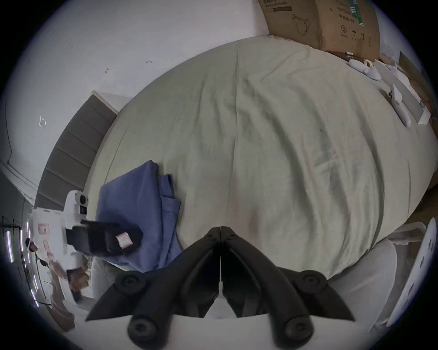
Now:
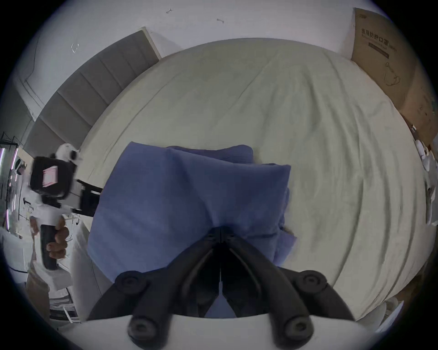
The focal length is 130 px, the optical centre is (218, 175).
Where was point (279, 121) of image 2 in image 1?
[174, 135]
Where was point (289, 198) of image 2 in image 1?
[177, 178]
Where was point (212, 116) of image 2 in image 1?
[143, 152]
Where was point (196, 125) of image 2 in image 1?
[137, 161]
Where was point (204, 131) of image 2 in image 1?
[140, 163]
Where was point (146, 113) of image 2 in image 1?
[114, 164]
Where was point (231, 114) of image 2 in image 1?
[152, 145]
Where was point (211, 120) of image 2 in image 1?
[143, 154]
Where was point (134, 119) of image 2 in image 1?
[109, 171]
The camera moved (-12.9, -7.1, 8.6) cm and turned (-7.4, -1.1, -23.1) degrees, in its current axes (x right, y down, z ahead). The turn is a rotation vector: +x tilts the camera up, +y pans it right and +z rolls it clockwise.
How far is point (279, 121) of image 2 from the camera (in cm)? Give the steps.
Match in image 1: (174, 135)
Lens distortion: too large to triangulate
Depth by eye ≈ 16.0 cm
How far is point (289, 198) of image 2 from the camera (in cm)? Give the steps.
Match in image 1: (177, 178)
Lens distortion: too large to triangulate
Depth by eye ≈ 11.9 cm
